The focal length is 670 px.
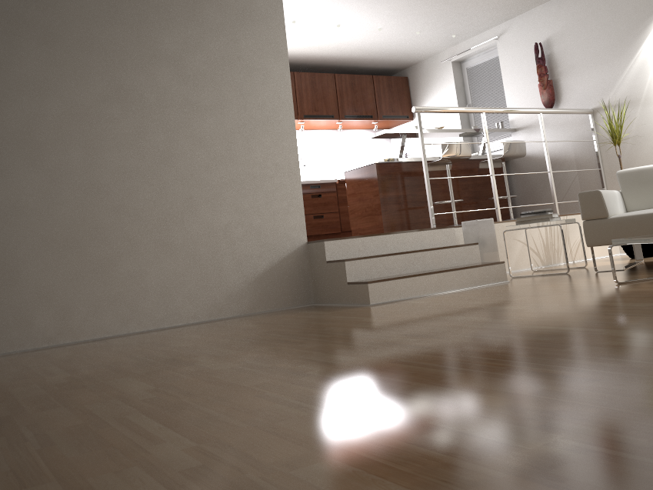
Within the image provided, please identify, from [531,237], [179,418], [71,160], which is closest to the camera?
[179,418]

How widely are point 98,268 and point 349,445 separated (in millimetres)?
3269

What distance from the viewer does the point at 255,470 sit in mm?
1318

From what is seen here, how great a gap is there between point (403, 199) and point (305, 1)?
2284 millimetres

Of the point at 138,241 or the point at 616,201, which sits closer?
the point at 138,241

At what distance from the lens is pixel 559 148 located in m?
7.24

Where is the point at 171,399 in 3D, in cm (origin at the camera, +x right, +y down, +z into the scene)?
(-45, 44, 209)

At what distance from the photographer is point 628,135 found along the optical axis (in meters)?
6.49

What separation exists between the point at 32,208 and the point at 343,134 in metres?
5.90

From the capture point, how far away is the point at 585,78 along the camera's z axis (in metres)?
6.81

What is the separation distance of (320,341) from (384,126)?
23.1 feet

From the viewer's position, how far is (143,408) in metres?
2.01

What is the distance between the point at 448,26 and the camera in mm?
7613

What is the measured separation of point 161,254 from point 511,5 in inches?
191

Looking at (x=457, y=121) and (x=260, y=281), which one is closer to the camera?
(x=260, y=281)

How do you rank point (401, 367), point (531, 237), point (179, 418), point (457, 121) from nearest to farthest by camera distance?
point (179, 418), point (401, 367), point (531, 237), point (457, 121)

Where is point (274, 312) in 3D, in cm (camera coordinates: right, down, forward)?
(-35, 45, 475)

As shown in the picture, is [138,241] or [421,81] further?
[421,81]

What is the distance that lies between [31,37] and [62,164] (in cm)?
84

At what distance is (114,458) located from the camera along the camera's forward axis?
5.00 feet

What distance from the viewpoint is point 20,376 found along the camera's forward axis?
9.91 ft

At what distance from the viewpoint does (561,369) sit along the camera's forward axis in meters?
1.84

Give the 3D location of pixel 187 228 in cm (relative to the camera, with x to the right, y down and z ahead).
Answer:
(-93, -12, 460)
